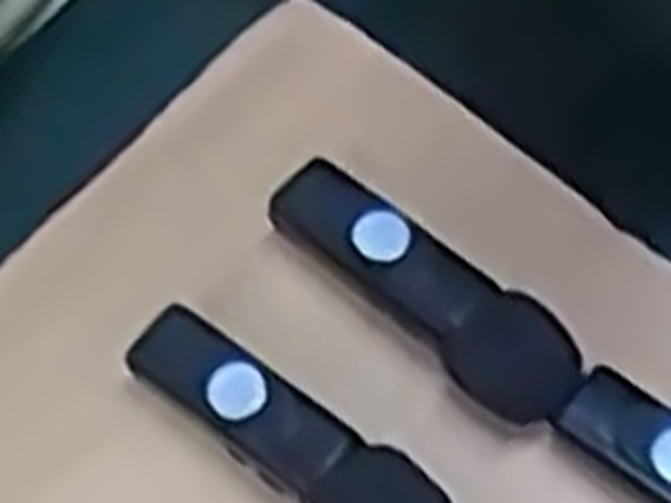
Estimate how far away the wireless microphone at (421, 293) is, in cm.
30.7
